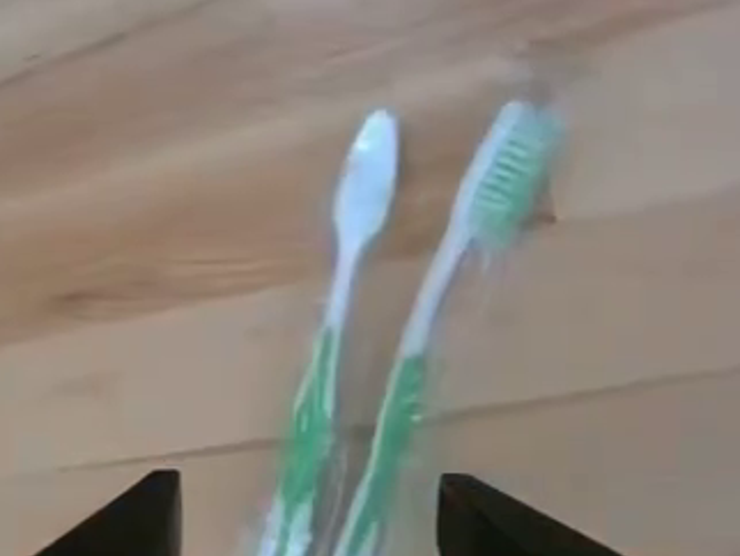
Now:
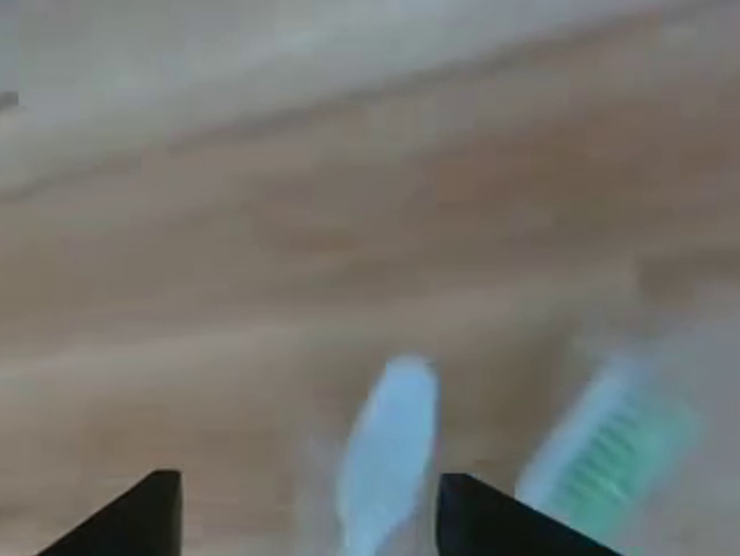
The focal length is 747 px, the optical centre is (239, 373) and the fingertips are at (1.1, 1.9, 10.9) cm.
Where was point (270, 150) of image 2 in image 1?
out of view
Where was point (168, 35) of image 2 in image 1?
out of view
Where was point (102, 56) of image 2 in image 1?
out of view
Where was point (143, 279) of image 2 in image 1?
[196, 93]
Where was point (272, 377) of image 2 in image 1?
[285, 151]
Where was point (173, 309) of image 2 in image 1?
[215, 112]
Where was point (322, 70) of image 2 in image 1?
out of view
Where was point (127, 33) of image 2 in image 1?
out of view
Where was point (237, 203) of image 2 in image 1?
[268, 29]
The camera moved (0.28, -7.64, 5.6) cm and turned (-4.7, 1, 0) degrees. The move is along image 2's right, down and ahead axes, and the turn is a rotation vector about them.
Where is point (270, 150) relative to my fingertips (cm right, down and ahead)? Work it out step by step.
Match in image 1: out of view, so can't triangulate
Estimated depth ≈ 12.8 cm
Right of the camera = (x − centre x) × depth / focal length = (270 − 239) × 12.8 / 747 = 0.5 cm
Down from the camera = (y − centre y) × depth / focal length = (150 − 373) × 12.8 / 747 = -3.8 cm
From the fingertips = (right, down, depth) − fingertips = (0.5, -3.8, 12.8) − (1.1, 1.9, 10.9) = (-0.6, -5.7, 1.9) cm
Between the fingers? no
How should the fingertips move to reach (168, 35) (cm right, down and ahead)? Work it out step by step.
Match in image 1: out of view, so can't triangulate
Estimated depth ≈ 12.7 cm
Right of the camera = (x − centre x) × depth / focal length = (168 − 239) × 12.7 / 747 = -1.2 cm
Down from the camera = (y − centre y) × depth / focal length = (35 − 373) × 12.7 / 747 = -5.7 cm
From the fingertips = (right, down, depth) − fingertips = (-1.2, -5.7, 12.7) − (1.1, 1.9, 10.9) = (-2.3, -7.6, 1.8) cm
Between the fingers? no
